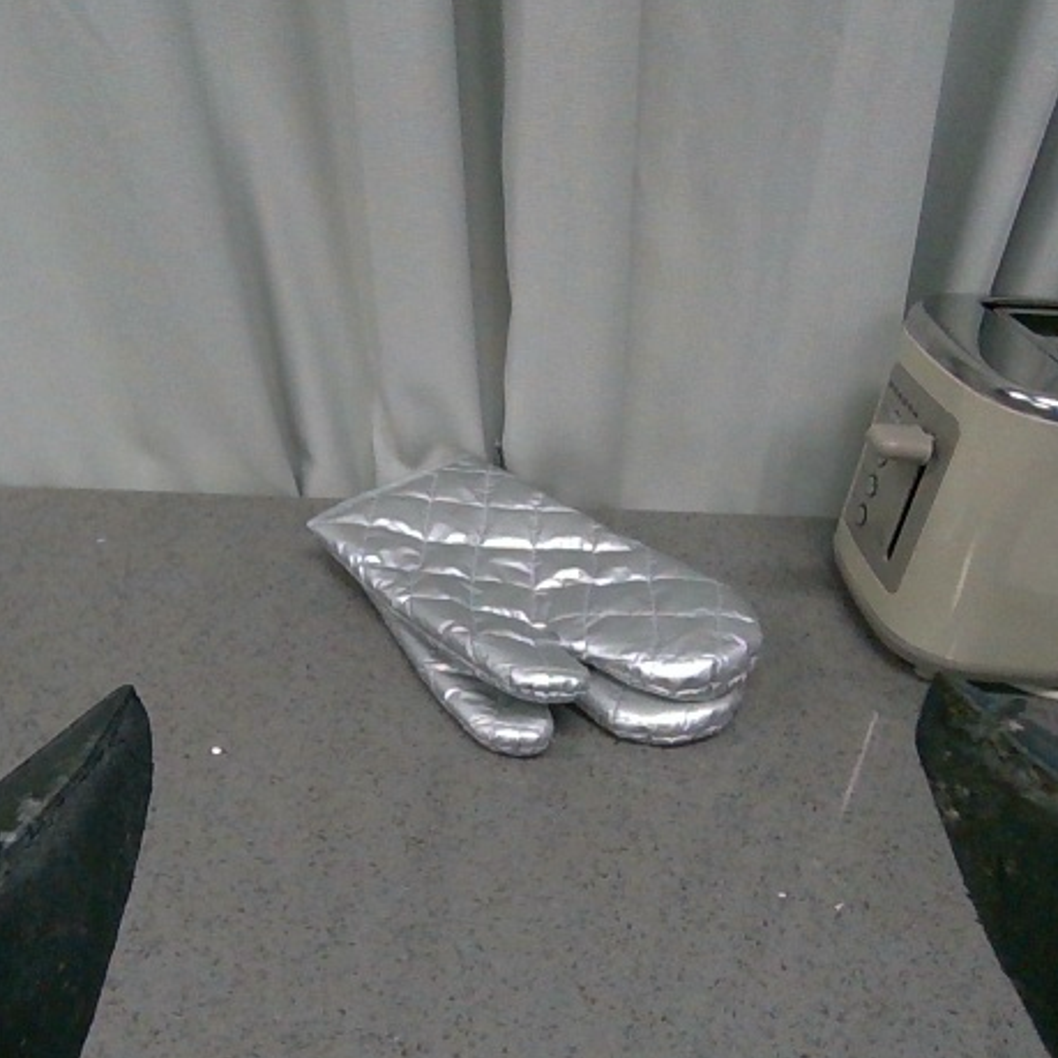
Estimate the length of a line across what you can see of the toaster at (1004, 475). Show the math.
Actual size ≈ 22.6 cm
Opposite edges: (1004, 300), (1004, 681)
Size in pixels = 681 - 300 = 381 px
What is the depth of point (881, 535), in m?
0.541
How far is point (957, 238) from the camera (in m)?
0.578
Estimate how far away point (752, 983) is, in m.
0.374
